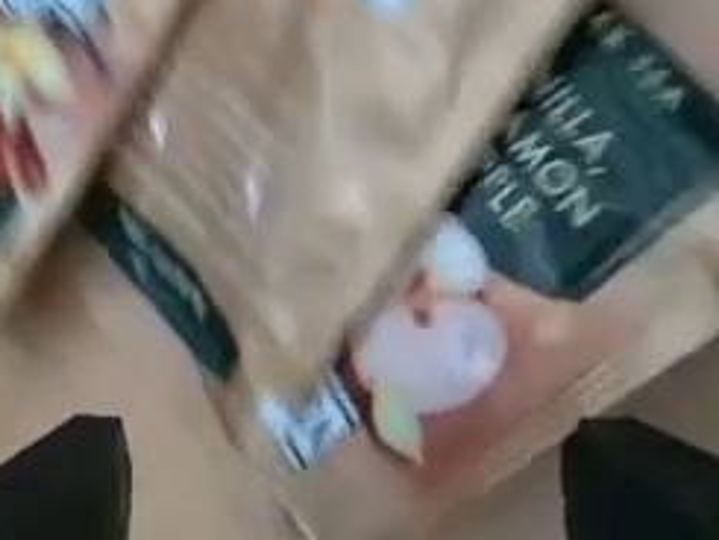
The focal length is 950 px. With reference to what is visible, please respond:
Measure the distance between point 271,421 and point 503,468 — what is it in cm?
3.5

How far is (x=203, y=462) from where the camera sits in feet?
0.49

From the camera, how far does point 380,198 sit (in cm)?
13.2

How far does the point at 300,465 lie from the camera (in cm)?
13.7

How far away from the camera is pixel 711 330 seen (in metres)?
0.11

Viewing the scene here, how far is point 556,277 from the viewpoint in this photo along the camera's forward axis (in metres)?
0.12

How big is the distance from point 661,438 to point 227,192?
7.5cm

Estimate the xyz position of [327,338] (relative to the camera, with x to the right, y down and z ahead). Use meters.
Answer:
(-0.005, 0.010, 0.135)

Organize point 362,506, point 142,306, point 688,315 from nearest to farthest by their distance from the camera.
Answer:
point 688,315, point 362,506, point 142,306

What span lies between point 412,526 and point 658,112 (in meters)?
0.06

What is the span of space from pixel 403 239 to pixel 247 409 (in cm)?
3.6

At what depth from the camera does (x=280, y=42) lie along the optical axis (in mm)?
143

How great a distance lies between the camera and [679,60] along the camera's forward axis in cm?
11.7

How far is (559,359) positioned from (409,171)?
0.03m

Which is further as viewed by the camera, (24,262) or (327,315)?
(24,262)

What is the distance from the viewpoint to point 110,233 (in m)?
0.15

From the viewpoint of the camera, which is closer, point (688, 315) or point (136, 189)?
point (688, 315)

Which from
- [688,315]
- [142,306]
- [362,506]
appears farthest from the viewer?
[142,306]

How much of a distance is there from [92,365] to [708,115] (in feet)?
0.34

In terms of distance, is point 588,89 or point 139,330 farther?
point 139,330

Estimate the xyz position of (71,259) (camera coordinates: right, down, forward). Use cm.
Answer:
(-5.1, -0.2, 16.2)

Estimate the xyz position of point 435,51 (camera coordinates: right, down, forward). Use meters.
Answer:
(0.010, -0.030, 0.131)

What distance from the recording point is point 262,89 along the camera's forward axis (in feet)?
0.47
